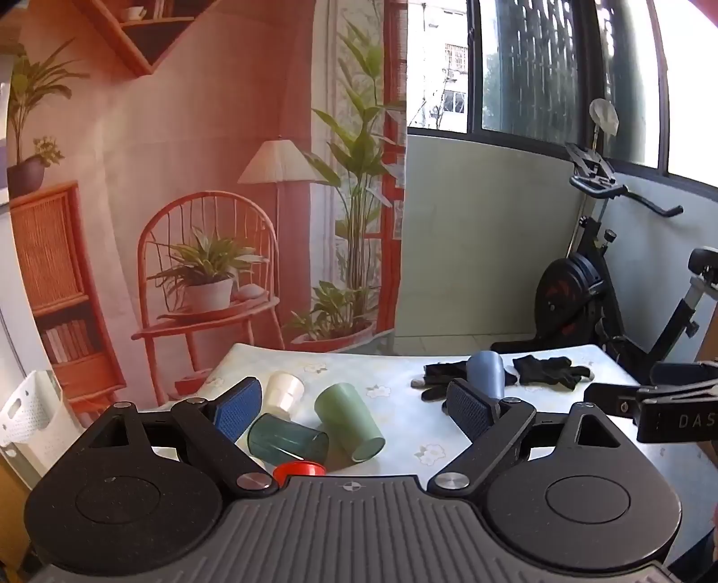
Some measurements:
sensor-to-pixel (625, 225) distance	4 feet
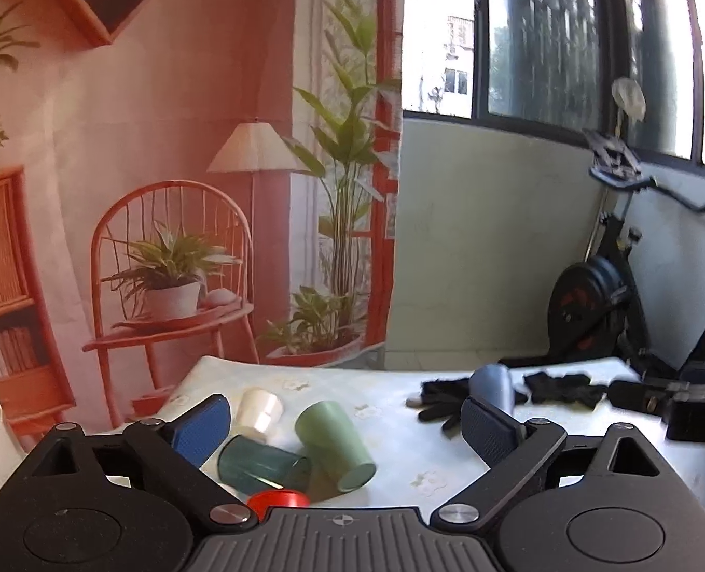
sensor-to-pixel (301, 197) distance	3 feet
